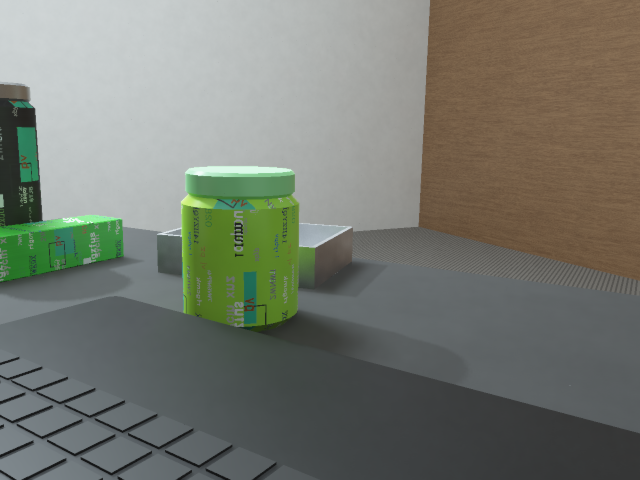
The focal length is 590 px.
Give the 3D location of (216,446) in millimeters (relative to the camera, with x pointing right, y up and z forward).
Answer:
(-35, -70, 202)

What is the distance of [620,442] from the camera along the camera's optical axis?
0.694ft

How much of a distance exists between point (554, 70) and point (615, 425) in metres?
3.696

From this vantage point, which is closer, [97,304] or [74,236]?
[97,304]

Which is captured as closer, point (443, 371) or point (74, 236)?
point (443, 371)

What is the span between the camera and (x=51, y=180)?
11.365ft

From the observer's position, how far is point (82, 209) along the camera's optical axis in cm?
357.2

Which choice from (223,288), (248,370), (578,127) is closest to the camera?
(248,370)

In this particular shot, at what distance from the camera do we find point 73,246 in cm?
50.4

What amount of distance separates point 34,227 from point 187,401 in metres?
0.321

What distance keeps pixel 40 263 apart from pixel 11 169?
8.6cm

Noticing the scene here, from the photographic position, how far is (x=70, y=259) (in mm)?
502

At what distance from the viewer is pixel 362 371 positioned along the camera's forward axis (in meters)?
0.269

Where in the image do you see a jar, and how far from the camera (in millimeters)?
[240, 245], 336 millimeters

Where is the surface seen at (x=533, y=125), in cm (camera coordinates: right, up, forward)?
(133.8, 71.8, 370.6)

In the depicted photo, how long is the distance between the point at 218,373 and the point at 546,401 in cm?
14.9

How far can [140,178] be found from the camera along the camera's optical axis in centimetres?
370.2

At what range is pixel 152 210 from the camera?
12.373 feet
